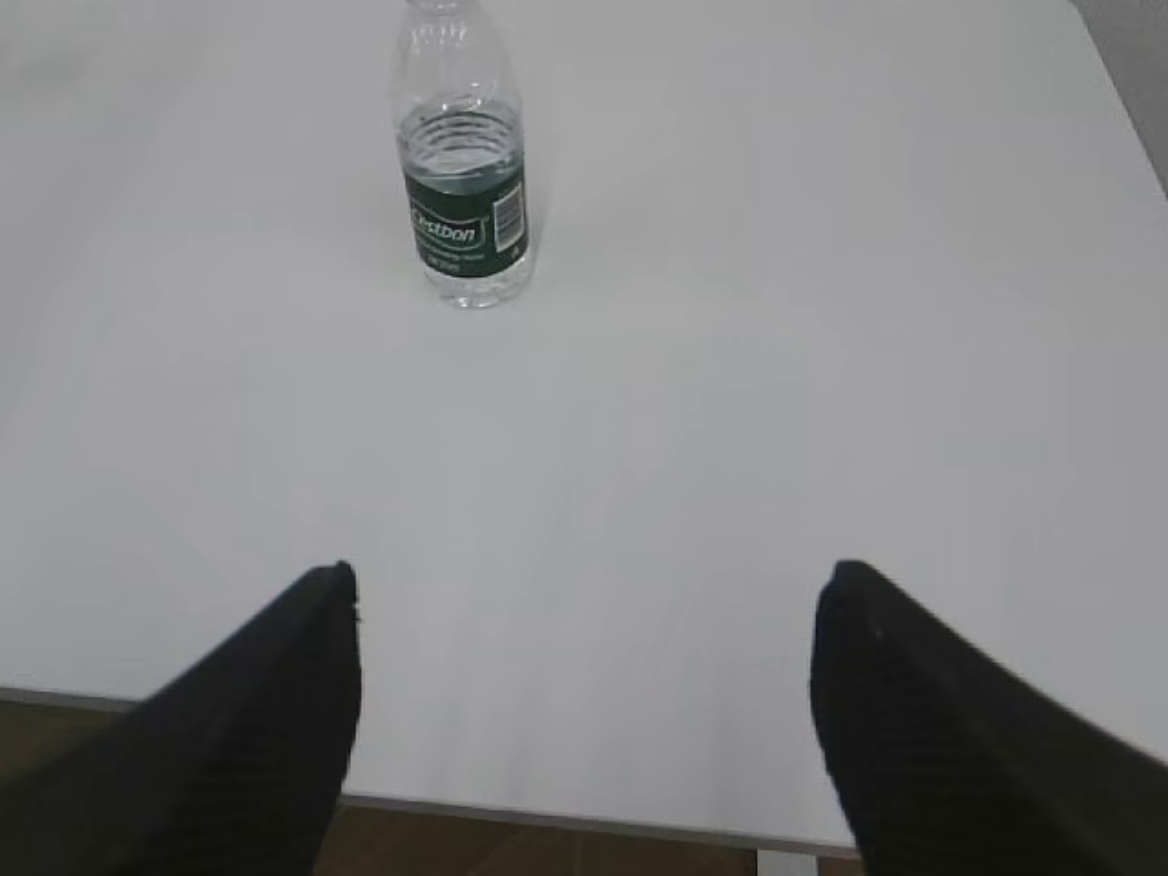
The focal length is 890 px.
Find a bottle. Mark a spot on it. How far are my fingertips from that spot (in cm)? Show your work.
Where the fingertips would meet: at (579, 593), depth: about 12.1 cm
Bottle: at (460, 165), depth: about 39.6 cm
Forward = object depth - fingertip depth = 39.6 - 12.1 = 27.5 cm
Right of the fingertips: about -5.5 cm
Down from the fingertips: about -13.1 cm
Straight-line distance = sqrt(forward^2 + right^2 + down^2) = sqrt(27.5^2 + (-5.5)^2 + (-13.1)^2) = 31.0 cm
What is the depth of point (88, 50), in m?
0.601
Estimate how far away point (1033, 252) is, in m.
0.492
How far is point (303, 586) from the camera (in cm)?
11.0
